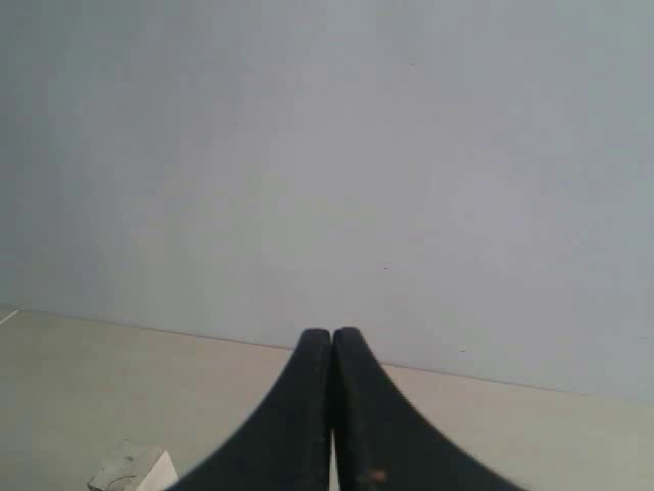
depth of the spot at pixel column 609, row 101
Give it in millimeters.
474
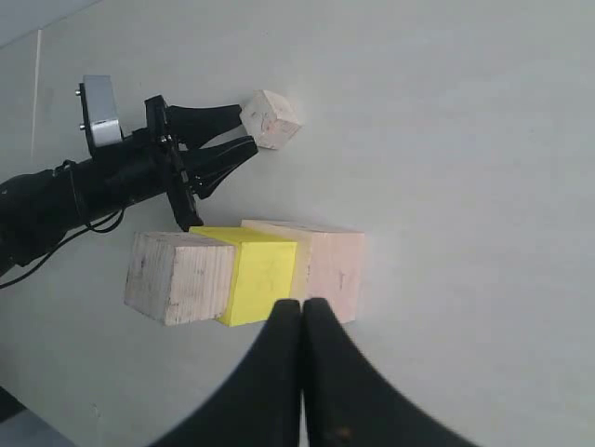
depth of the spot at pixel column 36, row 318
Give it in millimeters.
833
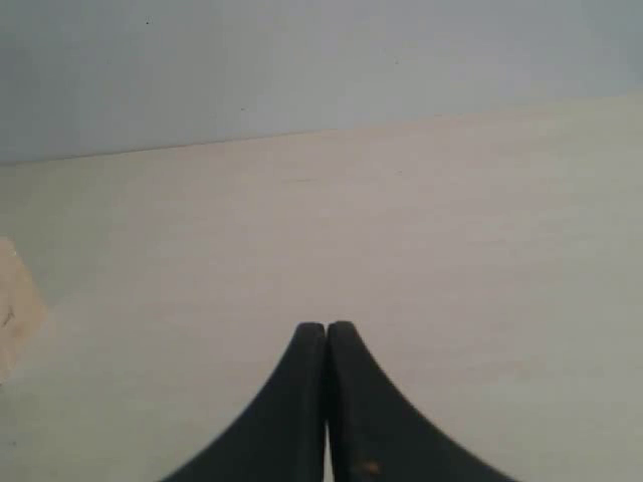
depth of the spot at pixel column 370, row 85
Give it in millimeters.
665
